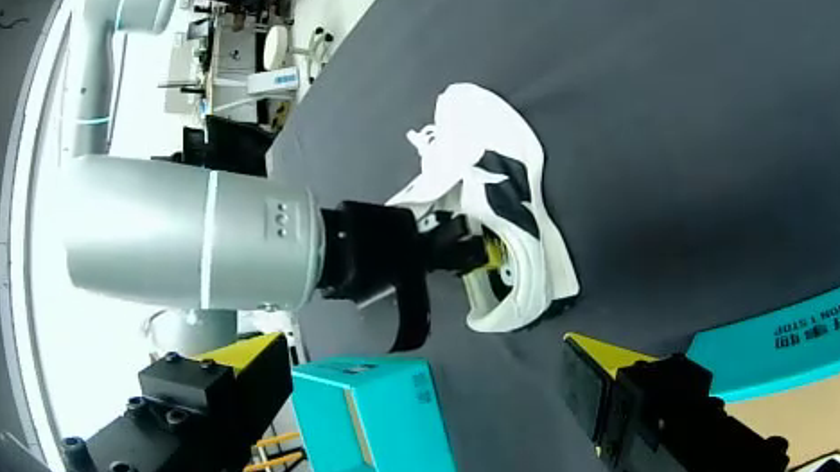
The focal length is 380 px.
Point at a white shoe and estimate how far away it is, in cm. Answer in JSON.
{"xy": [492, 209], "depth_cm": 35.6}
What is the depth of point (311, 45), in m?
2.674
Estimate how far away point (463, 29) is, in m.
0.491
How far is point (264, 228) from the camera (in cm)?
22.0
